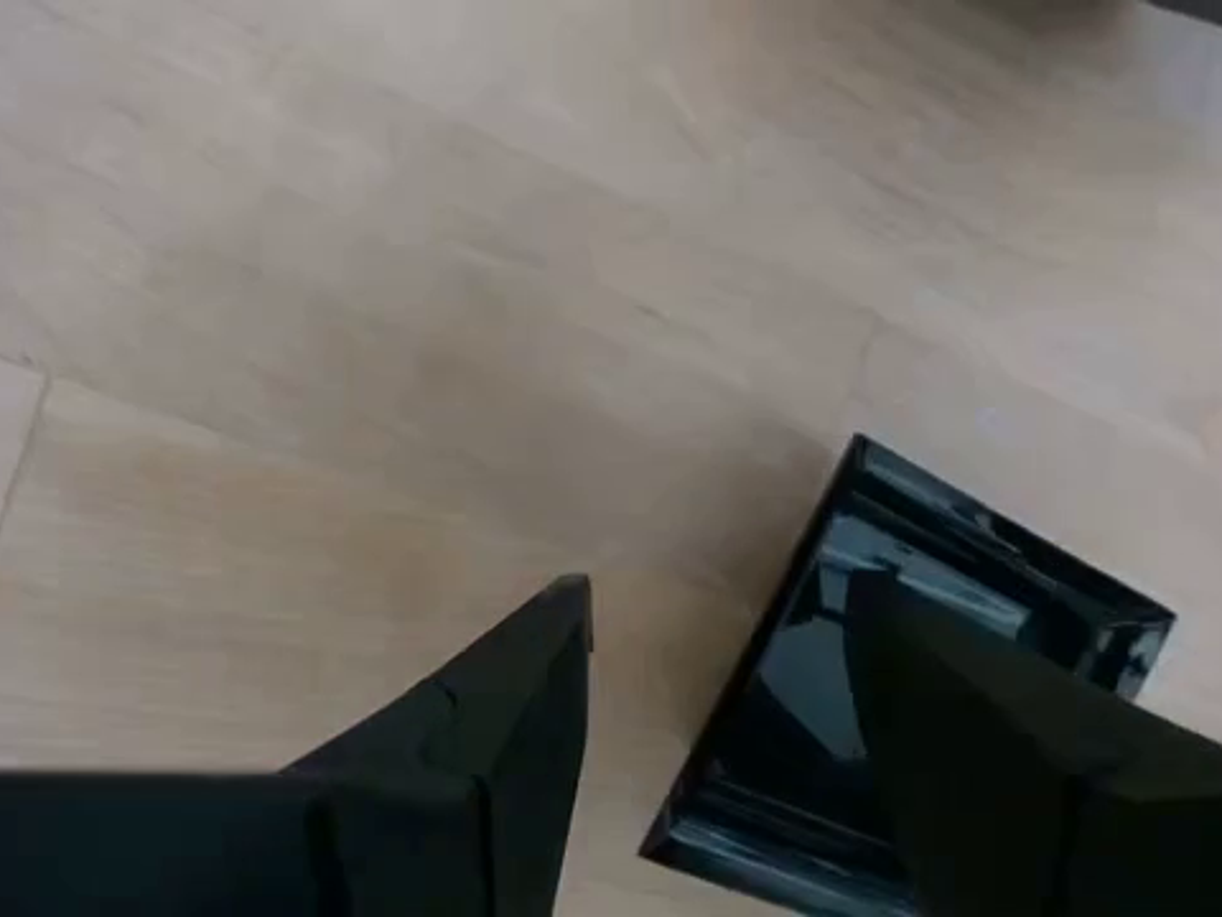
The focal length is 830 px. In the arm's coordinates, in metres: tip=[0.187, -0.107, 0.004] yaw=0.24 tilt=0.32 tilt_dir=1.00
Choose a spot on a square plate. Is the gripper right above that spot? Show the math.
Square plate: at (810, 683)
Where the gripper would land: (673, 569)
Offset right in the picture: about 0.021 m
Offset up in the picture: about -0.019 m
Picture right, in the arm's axes = (cos(yaw), sin(yaw)) = (cos(0.24), sin(0.24)) = (0.971, 0.238)
Picture up, in the arm's axes = (-sin(yaw), cos(yaw)) = (-0.238, 0.971)
Move = offset right * picture right + offset up * picture up = 0.021 * (0.971, 0.238) + (-0.019) * (-0.238, 0.971) = (0.025, -0.013) m
New position = tip + move = (0.187, -0.107) + (0.025, -0.013) = (0.212, -0.120) m
Distance to move = sqrt(0.025^2 + (-0.013)^2) = 0.028 m
Lined up (within 0.02 m)? 0.028 >= 0.02, so no
